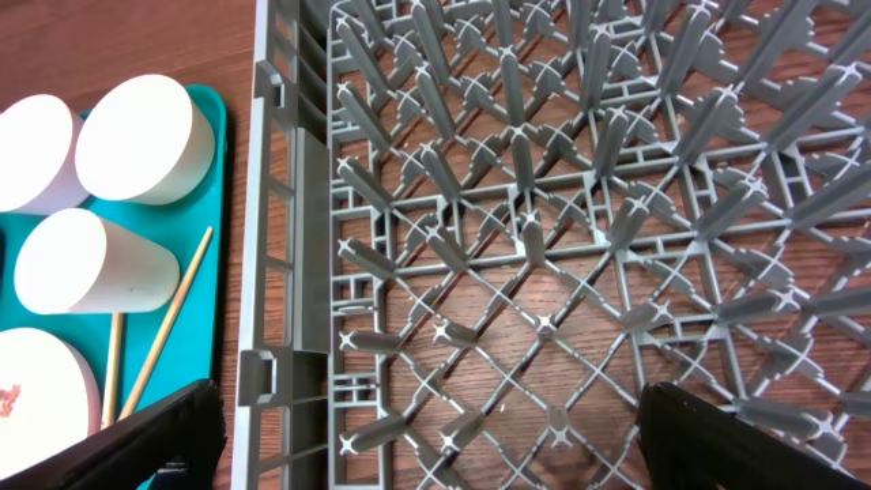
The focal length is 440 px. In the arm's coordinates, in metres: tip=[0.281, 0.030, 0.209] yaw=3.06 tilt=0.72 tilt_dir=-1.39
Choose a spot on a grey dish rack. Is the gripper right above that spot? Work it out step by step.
Grey dish rack: at (685, 181)
Spot straight below the gripper: (504, 375)
Error right in the image: about 0.123 m
Error up in the image: about 0.123 m
Image right, in the arm's axes = (cos(yaw), sin(yaw)) = (cos(3.06), sin(3.06)) = (-0.997, 0.082)
Image up, in the arm's axes = (-sin(yaw), cos(yaw)) = (-0.082, -0.997)
Move = error right * image right + error up * image up = 0.123 * (-0.997, 0.082) + 0.123 * (-0.082, -0.997) = (-0.133, -0.113) m
Target = tip + move = (0.281, 0.030) + (-0.133, -0.113) = (0.148, -0.083) m
Distance to move = sqrt((-0.133)^2 + (-0.113)^2) = 0.175 m
Lined up (within 0.02 m)? 0.175 >= 0.02, so no
